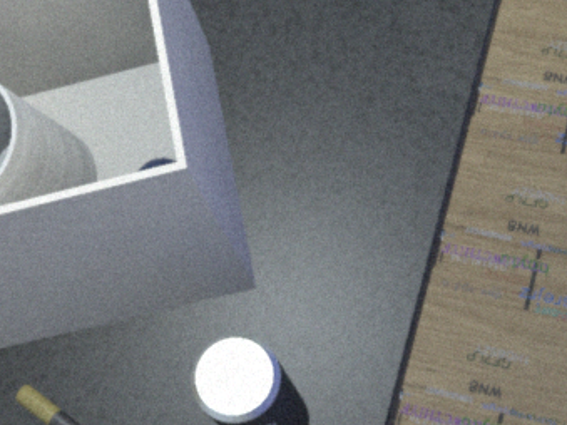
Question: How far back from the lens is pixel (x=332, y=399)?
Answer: 85.8 cm

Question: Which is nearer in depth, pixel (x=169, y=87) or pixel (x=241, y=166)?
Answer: pixel (x=169, y=87)

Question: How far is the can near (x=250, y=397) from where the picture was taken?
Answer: 72.8 cm

